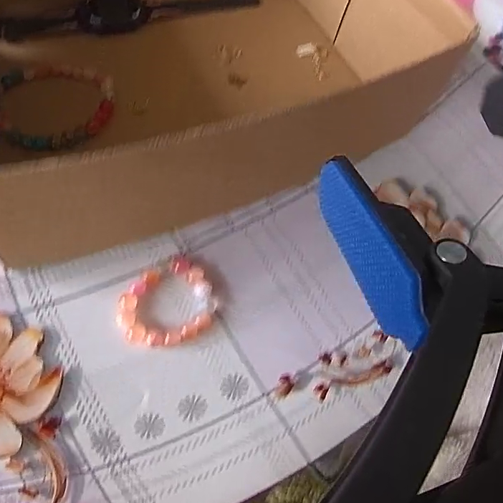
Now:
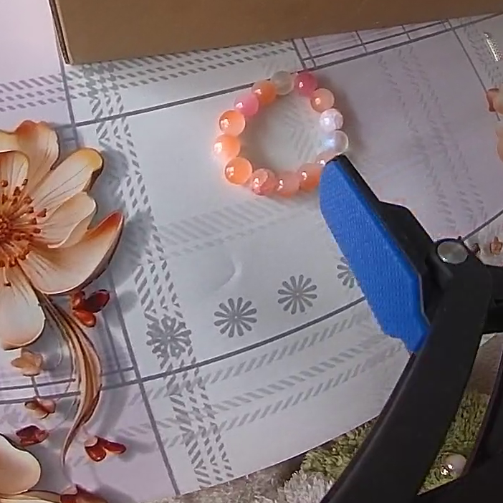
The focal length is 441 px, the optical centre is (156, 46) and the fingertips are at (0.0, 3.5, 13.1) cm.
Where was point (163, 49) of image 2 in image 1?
[74, 254]
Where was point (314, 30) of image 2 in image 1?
[189, 219]
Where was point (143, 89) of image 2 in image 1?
[64, 283]
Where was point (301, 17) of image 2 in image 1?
[177, 212]
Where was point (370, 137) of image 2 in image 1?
[239, 293]
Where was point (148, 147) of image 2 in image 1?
[72, 324]
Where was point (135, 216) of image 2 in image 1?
[70, 369]
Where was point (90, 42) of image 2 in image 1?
[21, 260]
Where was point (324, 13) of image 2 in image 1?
[196, 205]
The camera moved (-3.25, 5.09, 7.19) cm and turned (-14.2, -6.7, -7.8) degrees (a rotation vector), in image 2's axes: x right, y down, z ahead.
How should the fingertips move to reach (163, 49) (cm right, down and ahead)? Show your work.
Match in image 1: (74, 254)
Lens distortion: too large to triangulate
Estimated depth ≈ 17.6 cm
Right of the camera = (x − centre x) × depth ÷ focal length = (163 − 156) × 17.6 ÷ 441 = 0.3 cm
Down from the camera = (y − centre y) × depth ÷ focal length = (49 − 46) × 17.6 ÷ 441 = 0.1 cm
Offset = (right, down, depth) − fingertips = (0.3, 0.1, 17.6) − (0.0, 3.5, 13.1) = (0.3, -3.4, 4.5) cm
Between the fingers? no
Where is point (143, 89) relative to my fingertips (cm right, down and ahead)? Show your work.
Match in image 1: (64, 283)
Lens distortion: too large to triangulate
Estimated depth ≈ 17.4 cm
Right of the camera = (x − centre x) × depth ÷ focal length = (143 − 156) × 17.4 ÷ 441 = -0.5 cm
Down from the camera = (y − centre y) × depth ÷ focal length = (89 − 46) × 17.4 ÷ 441 = 1.7 cm
Offset = (right, down, depth) − fingertips = (-0.5, 1.7, 17.4) − (0.0, 3.5, 13.1) = (-0.5, -1.8, 4.3) cm
Between the fingers? no
